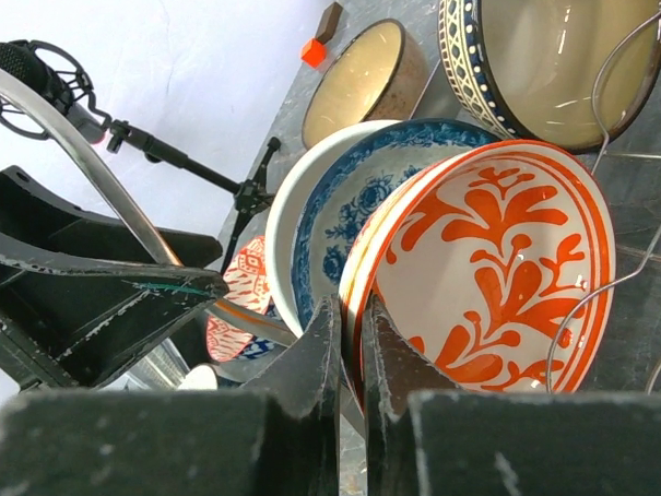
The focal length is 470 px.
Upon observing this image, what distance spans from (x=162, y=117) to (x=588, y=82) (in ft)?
2.098

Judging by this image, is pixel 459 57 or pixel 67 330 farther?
pixel 67 330

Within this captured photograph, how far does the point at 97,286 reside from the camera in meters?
0.220

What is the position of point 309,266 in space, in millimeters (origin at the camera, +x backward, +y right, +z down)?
(-192, -8, 7)

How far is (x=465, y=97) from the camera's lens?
0.619ft

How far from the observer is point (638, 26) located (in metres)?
0.210

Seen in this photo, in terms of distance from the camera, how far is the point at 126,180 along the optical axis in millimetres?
707

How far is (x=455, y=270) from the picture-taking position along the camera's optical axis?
0.576 feet

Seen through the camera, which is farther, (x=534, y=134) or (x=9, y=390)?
(x=9, y=390)

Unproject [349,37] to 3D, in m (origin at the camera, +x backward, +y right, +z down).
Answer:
(-0.629, 0.026, -0.280)

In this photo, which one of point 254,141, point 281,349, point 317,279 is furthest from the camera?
point 254,141

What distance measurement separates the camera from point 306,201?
19.0cm

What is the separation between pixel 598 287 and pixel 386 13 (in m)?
0.492

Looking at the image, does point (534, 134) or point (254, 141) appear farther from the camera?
point (254, 141)

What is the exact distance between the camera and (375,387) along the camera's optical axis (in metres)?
0.078

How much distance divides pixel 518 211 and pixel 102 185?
0.585 feet

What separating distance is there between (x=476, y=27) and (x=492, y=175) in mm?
53

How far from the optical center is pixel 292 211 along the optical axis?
0.658 ft

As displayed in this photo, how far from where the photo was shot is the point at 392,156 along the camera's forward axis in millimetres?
190

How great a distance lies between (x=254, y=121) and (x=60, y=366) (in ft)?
2.048

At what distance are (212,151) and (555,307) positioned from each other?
26.37 inches

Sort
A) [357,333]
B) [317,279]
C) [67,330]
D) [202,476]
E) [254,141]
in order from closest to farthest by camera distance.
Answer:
[202,476]
[357,333]
[317,279]
[67,330]
[254,141]

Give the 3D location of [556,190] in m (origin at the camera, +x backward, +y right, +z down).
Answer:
(-0.162, 0.080, -0.020)
